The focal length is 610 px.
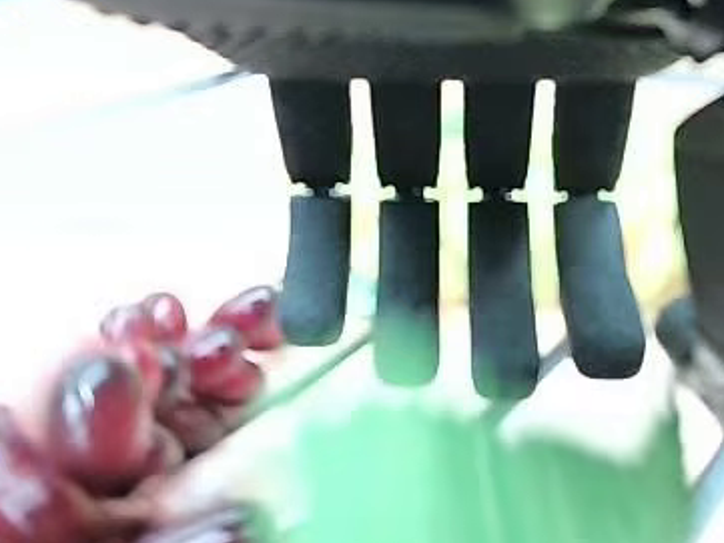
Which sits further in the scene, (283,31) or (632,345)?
(632,345)

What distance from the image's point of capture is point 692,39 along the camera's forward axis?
6.5 centimetres

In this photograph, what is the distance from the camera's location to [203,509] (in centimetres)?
16.8

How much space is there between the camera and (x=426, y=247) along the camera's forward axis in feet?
0.39

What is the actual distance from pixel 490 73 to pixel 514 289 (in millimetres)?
46

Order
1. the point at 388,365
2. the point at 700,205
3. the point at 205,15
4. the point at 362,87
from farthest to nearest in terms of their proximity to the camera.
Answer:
1. the point at 362,87
2. the point at 388,365
3. the point at 700,205
4. the point at 205,15

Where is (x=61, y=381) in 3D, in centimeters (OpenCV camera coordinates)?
(-8.0, 3.0, 18.0)

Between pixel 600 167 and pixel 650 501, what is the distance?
77mm

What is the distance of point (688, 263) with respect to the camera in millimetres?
97

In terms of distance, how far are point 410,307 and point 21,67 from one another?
320 mm

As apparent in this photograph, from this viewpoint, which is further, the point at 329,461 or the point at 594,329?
the point at 329,461

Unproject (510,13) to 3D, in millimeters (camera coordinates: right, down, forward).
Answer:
(15, -25, 58)

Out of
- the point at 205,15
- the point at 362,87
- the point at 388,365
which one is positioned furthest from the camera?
the point at 362,87

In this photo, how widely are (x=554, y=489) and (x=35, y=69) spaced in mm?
349

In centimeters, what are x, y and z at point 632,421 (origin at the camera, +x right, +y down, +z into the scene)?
(8.3, 4.6, 17.7)

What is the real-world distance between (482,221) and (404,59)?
1.89 inches

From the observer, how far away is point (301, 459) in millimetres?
126

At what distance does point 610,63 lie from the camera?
2.93 inches

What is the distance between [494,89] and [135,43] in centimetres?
33.3

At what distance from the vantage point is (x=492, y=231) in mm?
115

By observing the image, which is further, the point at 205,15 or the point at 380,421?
the point at 380,421

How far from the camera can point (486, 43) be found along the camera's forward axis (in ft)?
0.23

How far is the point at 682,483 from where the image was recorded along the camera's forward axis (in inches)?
5.25
